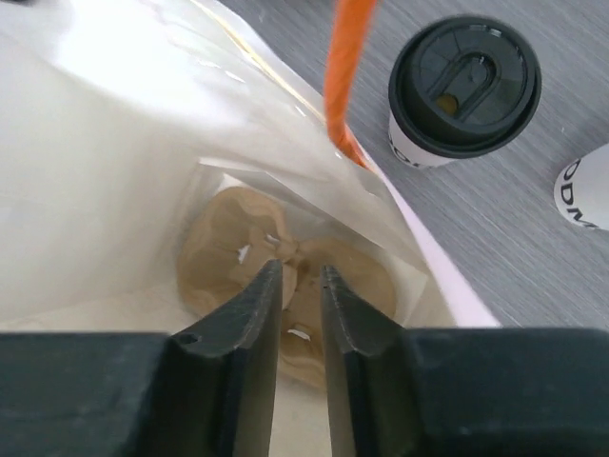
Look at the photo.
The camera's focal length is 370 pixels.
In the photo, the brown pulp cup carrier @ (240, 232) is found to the left of the gripper.
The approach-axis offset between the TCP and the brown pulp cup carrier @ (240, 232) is 12.8 cm.
